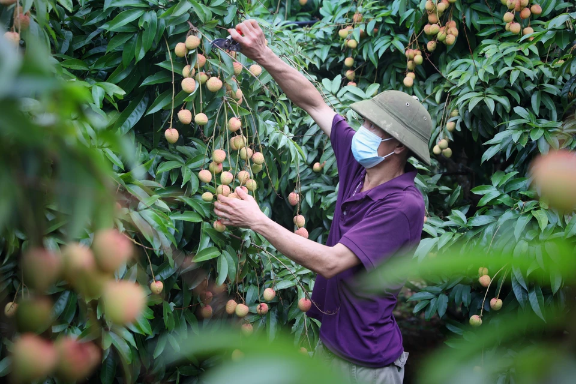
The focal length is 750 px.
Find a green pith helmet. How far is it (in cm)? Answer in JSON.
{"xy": [399, 120], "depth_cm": 226.4}
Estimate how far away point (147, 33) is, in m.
2.126
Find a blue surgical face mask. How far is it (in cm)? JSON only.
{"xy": [368, 147], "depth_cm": 227.6}
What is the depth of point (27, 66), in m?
1.055
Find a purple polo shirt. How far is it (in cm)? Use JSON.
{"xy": [373, 246], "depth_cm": 211.6}
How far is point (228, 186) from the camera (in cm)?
219.7
